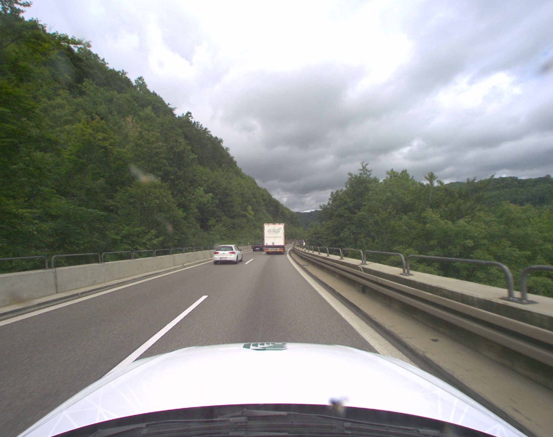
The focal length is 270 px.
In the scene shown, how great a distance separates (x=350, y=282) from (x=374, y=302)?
227 cm

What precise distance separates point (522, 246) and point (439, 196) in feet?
43.1

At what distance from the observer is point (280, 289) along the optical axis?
27.4 ft

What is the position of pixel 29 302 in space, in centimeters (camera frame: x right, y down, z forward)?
(-611, 204, 608)

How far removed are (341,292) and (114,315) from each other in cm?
565

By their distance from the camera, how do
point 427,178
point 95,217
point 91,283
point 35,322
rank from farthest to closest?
point 427,178 > point 95,217 > point 91,283 > point 35,322

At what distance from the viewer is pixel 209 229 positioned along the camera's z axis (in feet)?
209

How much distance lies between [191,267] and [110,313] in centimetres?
1157

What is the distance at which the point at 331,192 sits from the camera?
80.5 m

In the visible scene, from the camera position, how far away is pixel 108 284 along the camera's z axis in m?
8.83

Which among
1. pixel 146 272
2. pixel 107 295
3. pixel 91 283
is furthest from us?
pixel 146 272

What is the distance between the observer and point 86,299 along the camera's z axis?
22.9 feet

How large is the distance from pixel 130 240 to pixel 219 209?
4878cm

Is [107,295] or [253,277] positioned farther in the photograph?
[253,277]

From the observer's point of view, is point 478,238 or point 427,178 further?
point 427,178

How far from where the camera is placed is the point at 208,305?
20.8 ft

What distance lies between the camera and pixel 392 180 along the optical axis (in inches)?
1450

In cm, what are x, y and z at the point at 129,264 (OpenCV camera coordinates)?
(-661, 206, 1146)

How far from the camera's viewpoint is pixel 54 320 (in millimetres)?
5032

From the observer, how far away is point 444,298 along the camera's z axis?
366 cm

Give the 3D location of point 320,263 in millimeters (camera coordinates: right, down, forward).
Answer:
(2058, 2137, 12714)

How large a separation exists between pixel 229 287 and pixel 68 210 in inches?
504

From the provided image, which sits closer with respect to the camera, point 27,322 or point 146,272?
point 27,322
